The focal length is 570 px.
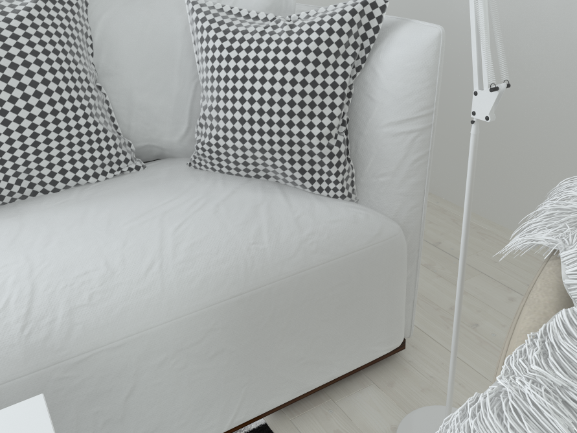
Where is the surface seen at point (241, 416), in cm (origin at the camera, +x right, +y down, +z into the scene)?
(-9, 40, 115)

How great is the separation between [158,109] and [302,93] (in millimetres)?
405

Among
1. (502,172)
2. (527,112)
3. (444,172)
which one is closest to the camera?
(527,112)

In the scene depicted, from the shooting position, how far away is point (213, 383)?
1.08 m

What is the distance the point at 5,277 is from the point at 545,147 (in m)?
1.50

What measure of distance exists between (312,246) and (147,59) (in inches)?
24.7

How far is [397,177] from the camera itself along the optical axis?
122 cm

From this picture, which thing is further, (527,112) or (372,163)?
(527,112)

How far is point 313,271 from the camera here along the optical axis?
1119 millimetres

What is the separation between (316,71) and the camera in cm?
117

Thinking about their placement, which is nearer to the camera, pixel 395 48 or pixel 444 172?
pixel 395 48

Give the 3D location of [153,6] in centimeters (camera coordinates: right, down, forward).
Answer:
(-33, -51, 140)

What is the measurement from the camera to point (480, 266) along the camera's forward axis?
1751mm

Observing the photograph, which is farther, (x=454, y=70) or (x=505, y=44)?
(x=454, y=70)

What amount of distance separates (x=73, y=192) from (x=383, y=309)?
0.73m

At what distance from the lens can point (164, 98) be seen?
1388 millimetres

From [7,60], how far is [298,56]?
60 centimetres

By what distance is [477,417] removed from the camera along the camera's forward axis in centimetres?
39

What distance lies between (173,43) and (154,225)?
51 centimetres

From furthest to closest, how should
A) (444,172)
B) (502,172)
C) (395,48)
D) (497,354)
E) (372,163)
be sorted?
(444,172)
(502,172)
(497,354)
(372,163)
(395,48)

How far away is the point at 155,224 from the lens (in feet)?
3.63

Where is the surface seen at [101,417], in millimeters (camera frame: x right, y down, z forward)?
(-321, 343, 976)

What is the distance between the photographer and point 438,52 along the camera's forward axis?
3.64ft
